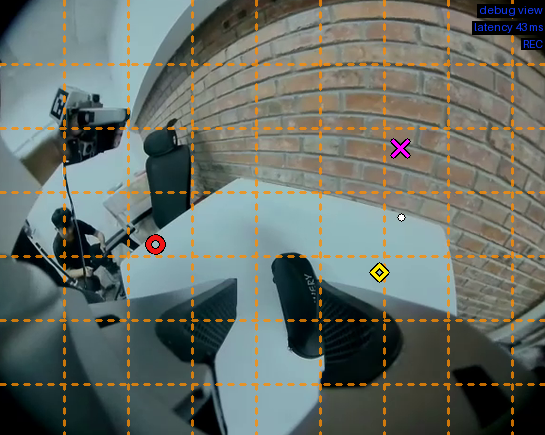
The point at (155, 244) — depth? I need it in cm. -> 37.8
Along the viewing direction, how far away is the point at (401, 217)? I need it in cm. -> 32.1
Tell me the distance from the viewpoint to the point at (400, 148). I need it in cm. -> 24.9
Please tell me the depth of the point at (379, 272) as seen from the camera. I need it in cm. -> 23.4
